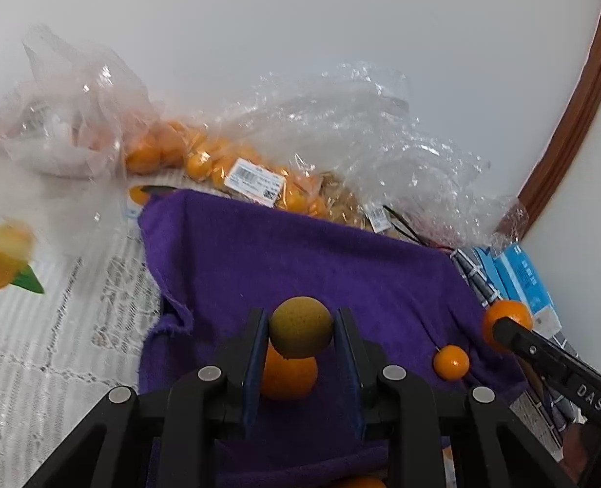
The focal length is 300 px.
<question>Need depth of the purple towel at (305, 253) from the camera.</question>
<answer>280 millimetres</answer>
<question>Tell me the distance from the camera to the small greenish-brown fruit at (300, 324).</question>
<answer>113 millimetres</answer>
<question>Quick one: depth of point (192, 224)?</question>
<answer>219 millimetres</answer>
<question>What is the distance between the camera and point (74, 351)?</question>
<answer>125 millimetres</answer>
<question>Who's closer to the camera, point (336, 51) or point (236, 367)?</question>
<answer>point (236, 367)</answer>
